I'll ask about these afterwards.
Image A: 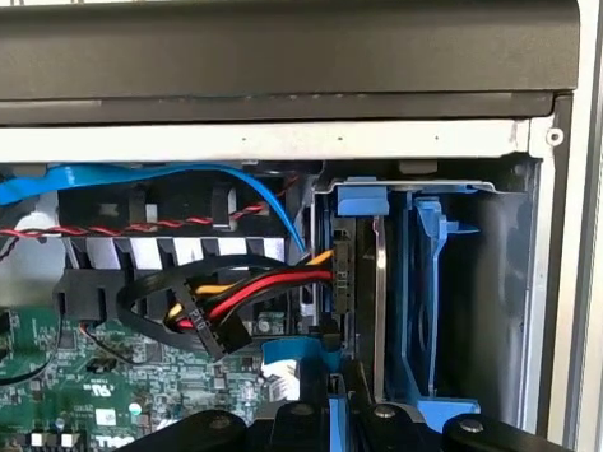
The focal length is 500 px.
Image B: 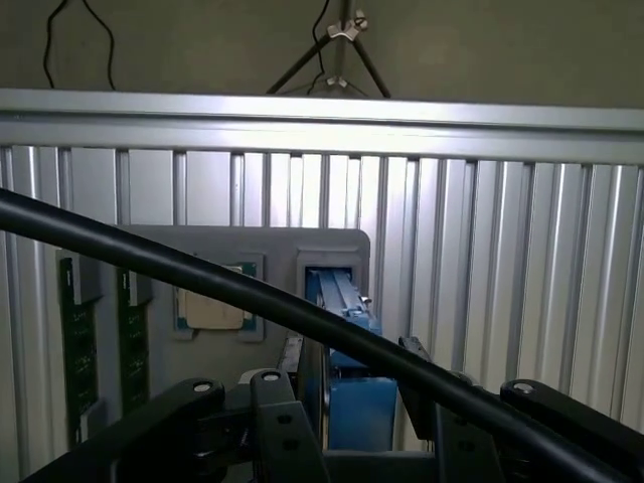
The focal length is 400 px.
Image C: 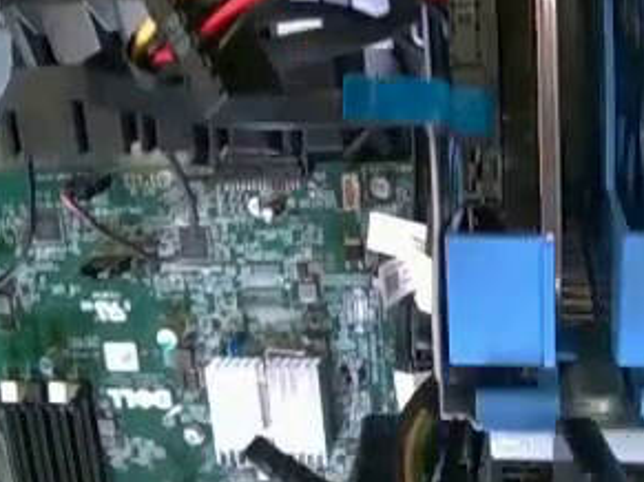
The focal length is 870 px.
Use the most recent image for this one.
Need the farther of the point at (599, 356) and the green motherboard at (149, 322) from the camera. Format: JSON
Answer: {"result": "green motherboard at (149, 322)"}
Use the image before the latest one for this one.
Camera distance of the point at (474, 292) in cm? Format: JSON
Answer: {"result_cm": 27.9}
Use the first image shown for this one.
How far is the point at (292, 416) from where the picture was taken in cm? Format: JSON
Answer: {"result_cm": 10.1}
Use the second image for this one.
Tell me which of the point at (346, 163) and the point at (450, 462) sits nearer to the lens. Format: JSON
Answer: {"result": "point at (450, 462)"}
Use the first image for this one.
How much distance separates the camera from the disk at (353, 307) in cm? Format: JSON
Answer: {"result_cm": 17.5}
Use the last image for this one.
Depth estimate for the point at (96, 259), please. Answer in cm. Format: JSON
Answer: {"result_cm": 34.6}
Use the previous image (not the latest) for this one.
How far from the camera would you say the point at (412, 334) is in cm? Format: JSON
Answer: {"result_cm": 27.9}
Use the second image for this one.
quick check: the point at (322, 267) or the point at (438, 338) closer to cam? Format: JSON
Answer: {"result": "point at (322, 267)"}
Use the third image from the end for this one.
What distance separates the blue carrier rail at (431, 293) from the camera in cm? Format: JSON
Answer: {"result_cm": 19.4}
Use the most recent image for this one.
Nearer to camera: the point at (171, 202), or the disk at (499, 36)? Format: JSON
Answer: {"result": "disk at (499, 36)"}
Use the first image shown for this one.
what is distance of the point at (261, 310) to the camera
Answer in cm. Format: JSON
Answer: {"result_cm": 31.4}
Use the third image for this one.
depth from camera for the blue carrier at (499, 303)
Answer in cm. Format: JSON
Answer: {"result_cm": 16.7}
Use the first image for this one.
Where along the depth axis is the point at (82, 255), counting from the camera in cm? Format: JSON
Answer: {"result_cm": 23.5}
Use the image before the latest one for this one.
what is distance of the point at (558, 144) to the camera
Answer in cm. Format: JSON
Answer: {"result_cm": 27.1}
